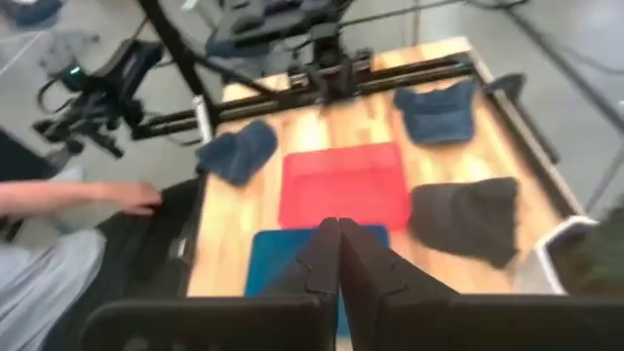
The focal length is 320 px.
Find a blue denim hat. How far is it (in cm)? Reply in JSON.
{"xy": [436, 110], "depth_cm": 75.0}
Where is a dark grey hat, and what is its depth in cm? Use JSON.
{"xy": [462, 219], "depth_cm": 59.9}
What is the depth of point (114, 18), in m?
3.401
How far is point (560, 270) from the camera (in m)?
0.411
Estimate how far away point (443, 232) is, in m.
0.605
